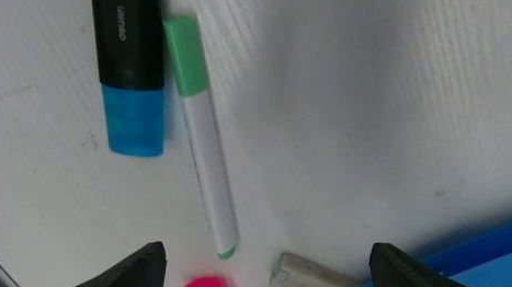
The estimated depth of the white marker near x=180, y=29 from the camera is 16.5 cm.
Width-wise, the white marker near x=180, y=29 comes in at 1.4 cm.
